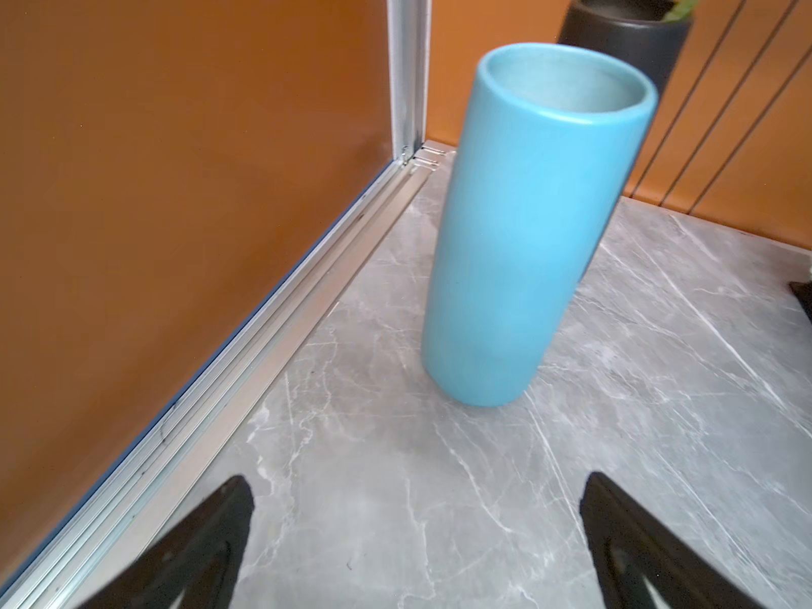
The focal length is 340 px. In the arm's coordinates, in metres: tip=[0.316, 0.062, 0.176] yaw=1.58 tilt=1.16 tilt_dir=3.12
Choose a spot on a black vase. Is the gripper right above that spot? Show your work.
Black vase: pixel (620, 28)
Spot straight below the gripper: (407, 554)
Error right in the image ≈ 0.113 m
Error up in the image ≈ 0.210 m
Image right, in the arm's axes = (cos(yaw), sin(yaw)) = (cos(1.58), sin(1.58)) = (-0.009, 1.000)
Image up, in the arm's axes = (-sin(yaw), cos(yaw)) = (-1.000, -0.009)
Move = error right · image right + error up · image up = 0.113 · (-0.009, 1.000) + 0.210 · (-1.000, -0.009) = (-0.211, 0.111) m
New position = tip + move = (0.316, 0.062) + (-0.211, 0.111) = (0.105, 0.173) m
Length of the move = √((-0.211)² + 0.111²) = 0.238 m
Lined up (within 0.02 m)? 0.238 ≥ 0.02, so no
